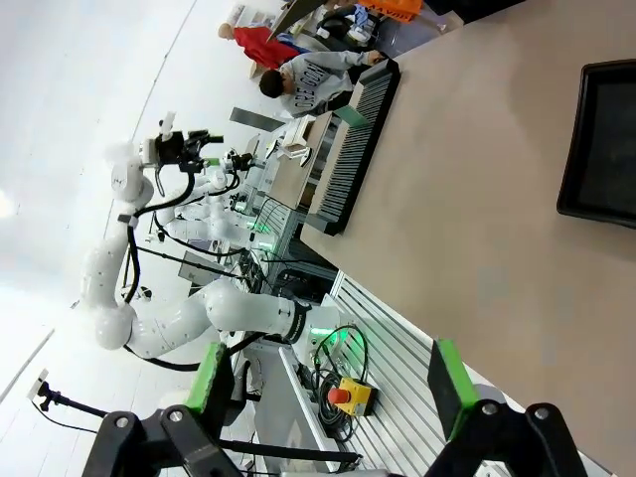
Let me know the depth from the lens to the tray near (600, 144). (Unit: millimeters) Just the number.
287
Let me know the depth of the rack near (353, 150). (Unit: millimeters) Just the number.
917
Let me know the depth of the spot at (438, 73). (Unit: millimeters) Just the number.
664
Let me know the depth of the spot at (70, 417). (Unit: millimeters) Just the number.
2287
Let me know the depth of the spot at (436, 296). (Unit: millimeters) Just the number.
505
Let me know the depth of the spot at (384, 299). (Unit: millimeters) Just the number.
629
